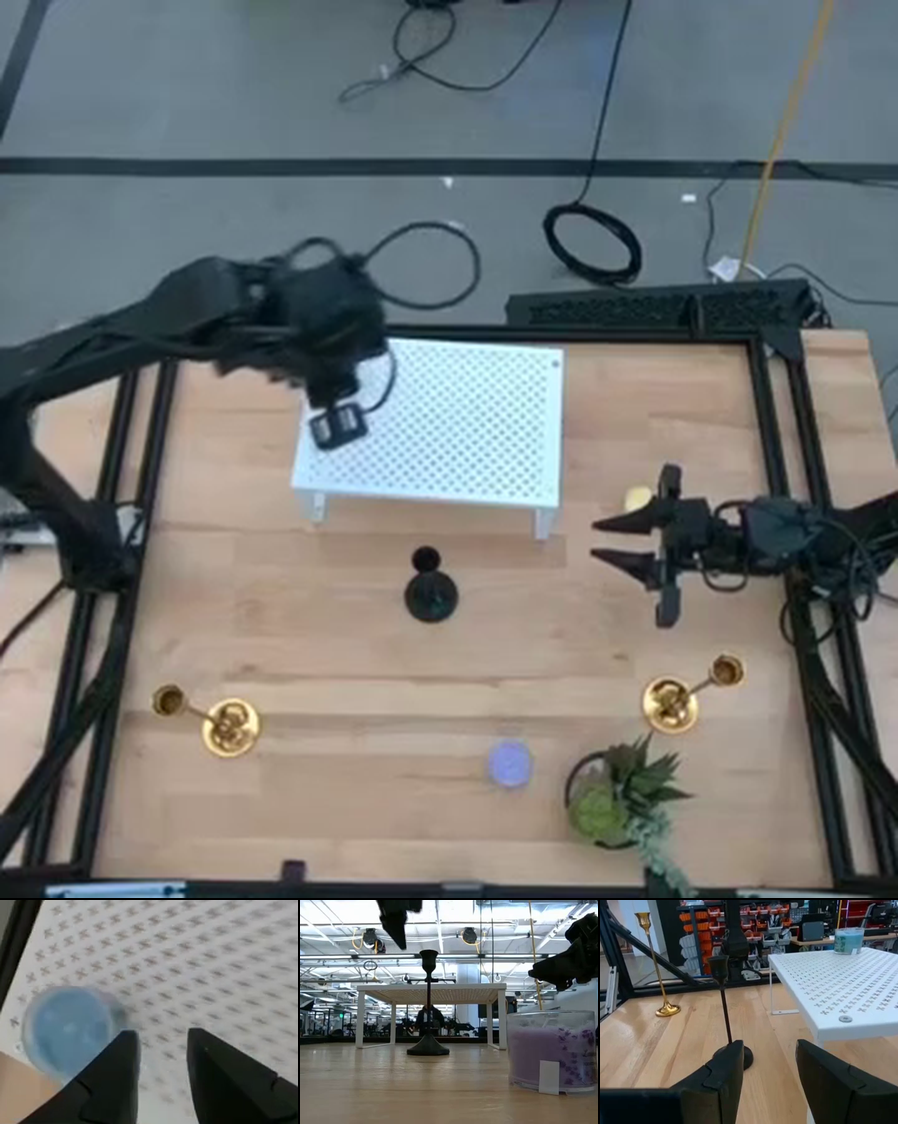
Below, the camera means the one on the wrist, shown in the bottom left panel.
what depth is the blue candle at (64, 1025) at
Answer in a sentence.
Its depth is about 20.3 centimeters.
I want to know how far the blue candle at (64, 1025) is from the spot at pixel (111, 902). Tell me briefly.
8.4 centimeters or so.
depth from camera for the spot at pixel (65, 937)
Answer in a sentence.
It's 24.0 centimeters away.
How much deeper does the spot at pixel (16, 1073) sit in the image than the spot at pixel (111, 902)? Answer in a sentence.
The spot at pixel (16, 1073) sits 17.4 centimeters further back.
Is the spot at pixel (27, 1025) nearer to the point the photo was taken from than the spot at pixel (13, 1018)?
Yes
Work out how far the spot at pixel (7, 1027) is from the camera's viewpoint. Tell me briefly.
Looks like 25.3 centimeters.
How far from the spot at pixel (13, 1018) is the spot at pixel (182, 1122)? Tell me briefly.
Somewhere around 12.6 centimeters.
